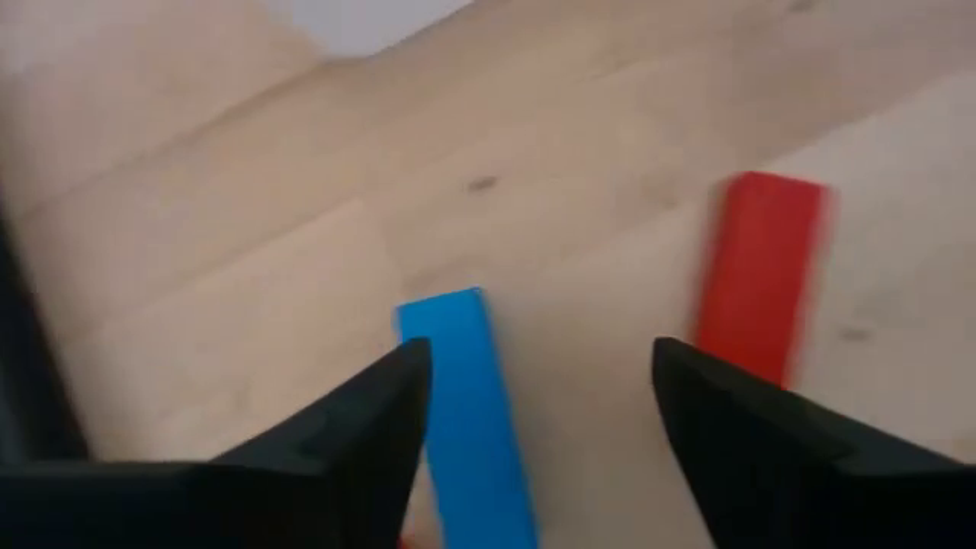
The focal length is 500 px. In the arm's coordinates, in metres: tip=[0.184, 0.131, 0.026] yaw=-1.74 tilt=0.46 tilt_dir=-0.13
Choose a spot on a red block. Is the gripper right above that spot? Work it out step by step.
Red block: at (773, 206)
Spot straight below the gripper: (529, 357)
Error right in the image ≈ 0.065 m
Error up in the image ≈ 0.041 m
Image right, in the arm's axes = (cos(yaw), sin(yaw)) = (cos(-1.74), sin(-1.74)) = (-0.168, -0.986)
Image up, in the arm's axes = (-sin(yaw), cos(yaw)) = (0.986, -0.168)
Move = error right · image right + error up · image up = 0.065 · (-0.168, -0.986) + 0.041 · (0.986, -0.168) = (0.030, -0.071) m
Target = tip + move = (0.184, 0.131) + (0.030, -0.071) = (0.214, 0.060) m
Distance to move = √(0.030² + (-0.071)²) = 0.077 m
Lined up (within 0.02 m)? 0.077 ≥ 0.02, so no
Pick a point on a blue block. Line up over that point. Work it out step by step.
Blue block: at (473, 447)
Spot straight below the gripper: (529, 357)
Error right in the image ≈ -0.016 m
Error up in the image ≈ -0.023 m
Image right, in the arm's axes = (cos(yaw), sin(yaw)) = (cos(-1.74), sin(-1.74)) = (-0.168, -0.986)
Image up, in the arm's axes = (-sin(yaw), cos(yaw)) = (0.986, -0.168)
Move = error right · image right + error up · image up = -0.016 · (-0.168, -0.986) + (-0.023) · (0.986, -0.168) = (-0.020, 0.020) m
Target = tip + move = (0.184, 0.131) + (-0.020, 0.020) = (0.164, 0.151) m
Distance to move = √((-0.020)² + 0.020²) = 0.028 m
Already lined up (within 0.02 m)? 0.028 ≥ 0.02, so no
